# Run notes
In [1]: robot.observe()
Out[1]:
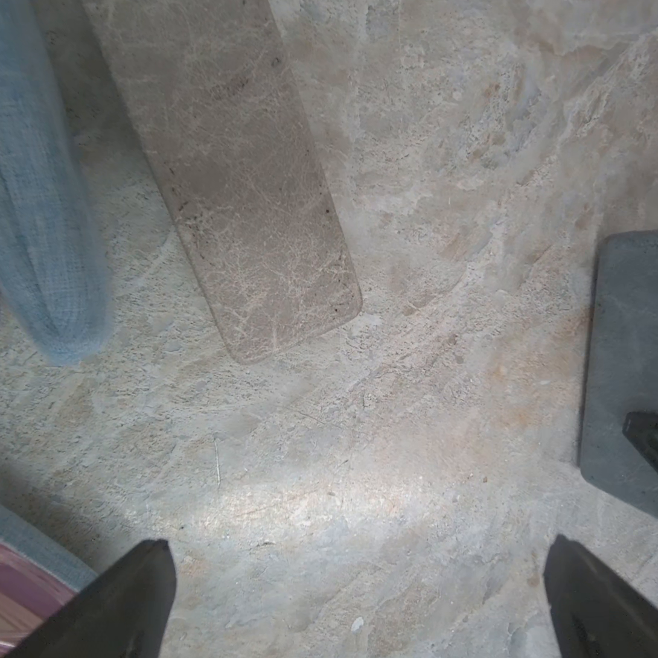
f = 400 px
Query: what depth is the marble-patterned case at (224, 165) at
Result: 162 mm
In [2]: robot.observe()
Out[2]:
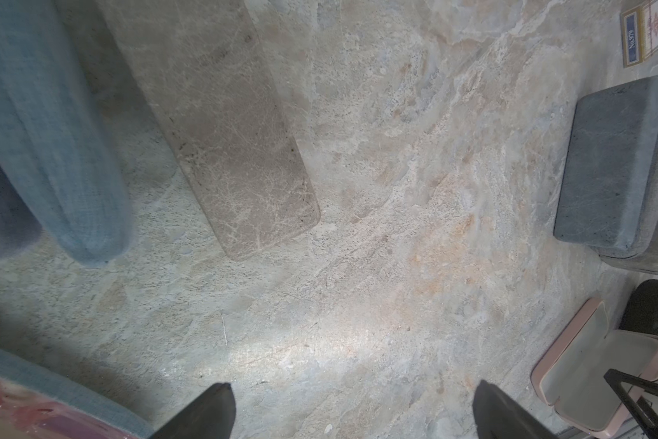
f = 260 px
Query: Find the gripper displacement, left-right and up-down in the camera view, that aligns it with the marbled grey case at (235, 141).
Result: left 69 mm, then up 69 mm
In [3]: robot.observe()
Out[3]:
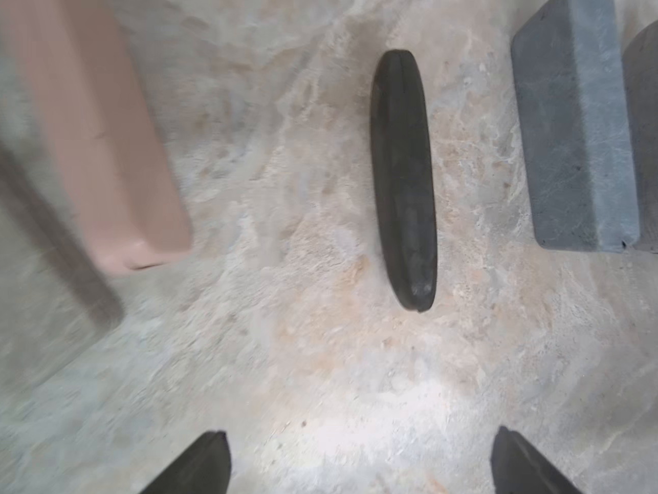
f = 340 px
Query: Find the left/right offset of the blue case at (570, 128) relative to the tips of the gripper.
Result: right 131 mm
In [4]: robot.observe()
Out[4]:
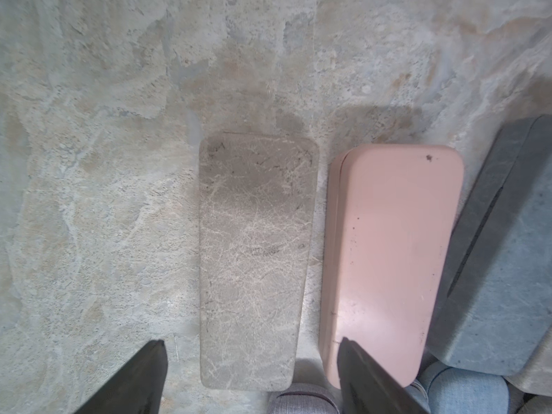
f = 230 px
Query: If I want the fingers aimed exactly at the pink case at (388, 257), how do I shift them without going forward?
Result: right 78 mm, then up 7 mm
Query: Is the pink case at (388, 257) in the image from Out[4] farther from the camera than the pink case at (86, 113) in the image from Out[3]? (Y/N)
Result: N
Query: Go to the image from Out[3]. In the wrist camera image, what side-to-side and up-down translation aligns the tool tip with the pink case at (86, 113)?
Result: left 134 mm, then up 67 mm
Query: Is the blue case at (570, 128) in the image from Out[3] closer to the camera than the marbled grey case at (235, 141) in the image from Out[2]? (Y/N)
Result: N
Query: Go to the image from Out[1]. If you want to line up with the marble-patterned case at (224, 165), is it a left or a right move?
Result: left
